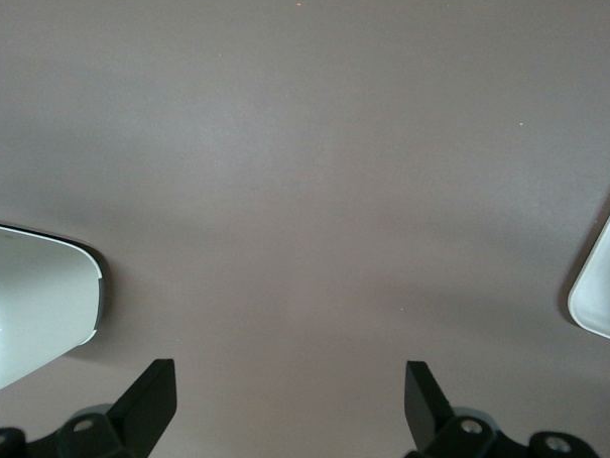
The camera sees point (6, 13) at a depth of 18.8 in.
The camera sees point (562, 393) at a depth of 17.7 in.
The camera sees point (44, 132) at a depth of 19.4 in.
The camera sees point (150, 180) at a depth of 19.0 in.
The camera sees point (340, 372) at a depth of 19.0 in.
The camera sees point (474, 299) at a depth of 17.7 in.
